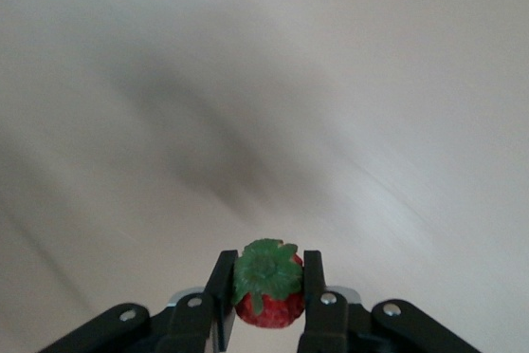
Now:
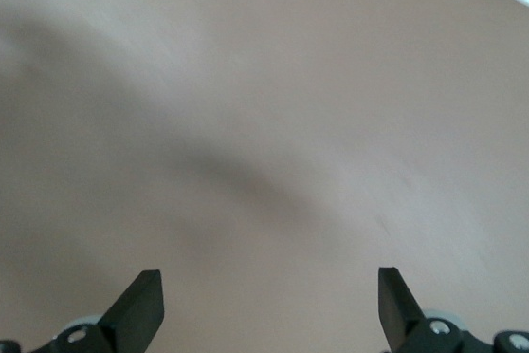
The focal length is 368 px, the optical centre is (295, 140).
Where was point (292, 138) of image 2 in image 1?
[256, 147]
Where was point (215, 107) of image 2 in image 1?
[146, 63]
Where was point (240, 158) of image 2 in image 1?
[166, 156]
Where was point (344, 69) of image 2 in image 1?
[369, 61]
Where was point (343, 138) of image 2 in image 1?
[336, 169]
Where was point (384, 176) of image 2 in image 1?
[380, 243]
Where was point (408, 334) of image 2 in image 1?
on the gripper
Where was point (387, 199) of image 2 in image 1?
[374, 279]
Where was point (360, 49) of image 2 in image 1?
[404, 35]
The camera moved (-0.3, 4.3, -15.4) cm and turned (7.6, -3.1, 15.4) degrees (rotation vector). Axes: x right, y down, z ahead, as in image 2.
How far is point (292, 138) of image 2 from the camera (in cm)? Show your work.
Same point in image 1: (256, 147)
Lens distortion: small
Corrected for the turn = (256, 147) rotated by (-7.6, 3.1, -15.4) degrees = (285, 203)
Parallax in y = 203 - 138 = 65 px
Pixels from centre = 203 - 140 = 63 px
Depth = (focal length * move down - pixels from centre * move ahead) / parallax = (368 * 4.3 - 63 * (-15.4)) / 65 = (1582.4 - (-970.2)) / 65 = 2552.6 / 65 = 39.3 cm
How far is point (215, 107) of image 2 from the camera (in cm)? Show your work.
Same point in image 1: (146, 63)
Lens distortion: small
Corrected for the turn = (146, 63) rotated by (-7.6, 3.1, -15.4) degrees = (162, 151)
Parallax in x = 162 - 215 = -53 px
Pixels from centre = 162 - 295 = -133 px
Depth = (focal length * move right - pixels from centre * move ahead) / parallax = (368 * (-0.3) - (-133) * (-15.4)) / (-53) = (-110.4 - 2048.2) / (-53) = -2158.6 / (-53) = 40.7 cm
